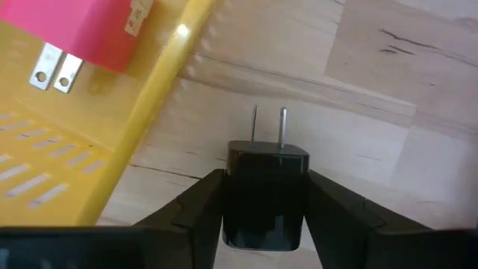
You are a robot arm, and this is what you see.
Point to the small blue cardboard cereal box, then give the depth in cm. not in the image
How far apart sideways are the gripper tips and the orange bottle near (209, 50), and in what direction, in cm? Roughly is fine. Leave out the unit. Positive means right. not in this picture
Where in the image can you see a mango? no mango in this image
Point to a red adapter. (98, 22)
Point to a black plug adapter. (265, 187)
